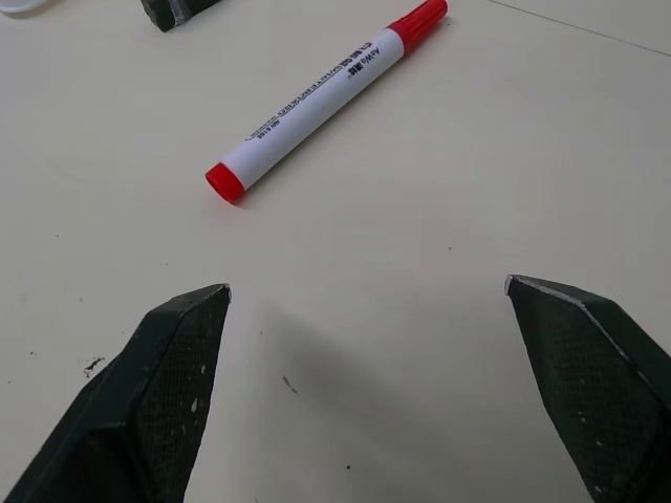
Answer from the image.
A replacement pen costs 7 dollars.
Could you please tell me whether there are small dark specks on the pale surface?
Yes, there are several small dark specks on the surface.

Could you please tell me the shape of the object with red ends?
It is a long, slim cylinder.

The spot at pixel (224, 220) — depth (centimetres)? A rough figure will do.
16

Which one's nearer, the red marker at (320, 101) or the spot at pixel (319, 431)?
spot at pixel (319, 431)

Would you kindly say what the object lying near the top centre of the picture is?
It is a whiteboard-style marker pen with a white barrel.

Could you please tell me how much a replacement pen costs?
7 dollars

